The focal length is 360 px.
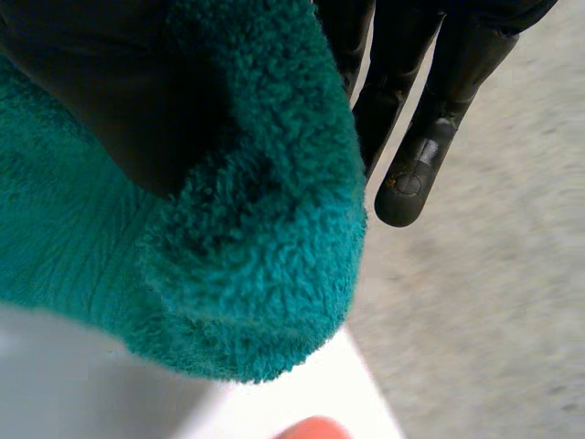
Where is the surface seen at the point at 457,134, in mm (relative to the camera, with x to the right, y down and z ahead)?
(233, -113, 497)

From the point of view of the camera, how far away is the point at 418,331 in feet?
1.67

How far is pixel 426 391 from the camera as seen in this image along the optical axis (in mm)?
501

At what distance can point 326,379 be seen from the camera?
40.1cm

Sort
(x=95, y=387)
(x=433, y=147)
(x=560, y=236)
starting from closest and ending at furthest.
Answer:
(x=433, y=147)
(x=95, y=387)
(x=560, y=236)

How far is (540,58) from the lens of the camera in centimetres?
46.3

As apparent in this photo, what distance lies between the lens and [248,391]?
27.6 cm

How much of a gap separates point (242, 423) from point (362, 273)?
0.33m

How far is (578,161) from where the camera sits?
44.4 cm

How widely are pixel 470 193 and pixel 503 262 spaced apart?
10.1 cm

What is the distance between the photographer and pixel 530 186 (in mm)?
462

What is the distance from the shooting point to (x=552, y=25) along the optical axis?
1.508 feet

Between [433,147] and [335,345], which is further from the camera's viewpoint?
[335,345]

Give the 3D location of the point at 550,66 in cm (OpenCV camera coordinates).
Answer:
(33.6, -19.3, 45.9)

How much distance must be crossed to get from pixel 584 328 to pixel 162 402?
1.611 feet

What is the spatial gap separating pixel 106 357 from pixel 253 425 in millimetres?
124

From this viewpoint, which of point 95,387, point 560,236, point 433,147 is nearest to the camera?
point 433,147

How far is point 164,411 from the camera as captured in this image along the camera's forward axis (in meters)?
0.21

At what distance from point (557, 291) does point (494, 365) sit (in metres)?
0.12

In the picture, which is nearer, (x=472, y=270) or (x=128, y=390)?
(x=128, y=390)

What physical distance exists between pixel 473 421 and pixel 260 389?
355mm

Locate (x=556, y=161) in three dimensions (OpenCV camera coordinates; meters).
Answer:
(0.338, -0.070, 0.452)

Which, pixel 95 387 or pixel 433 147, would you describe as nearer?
pixel 433 147
